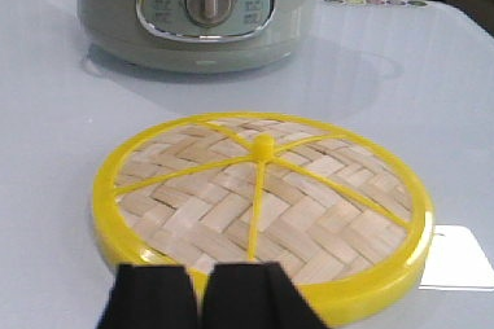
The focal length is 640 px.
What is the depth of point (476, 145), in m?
0.527
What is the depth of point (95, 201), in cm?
40.2
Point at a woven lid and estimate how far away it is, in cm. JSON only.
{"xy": [201, 192], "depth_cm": 39.1}
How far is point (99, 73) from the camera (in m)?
0.624
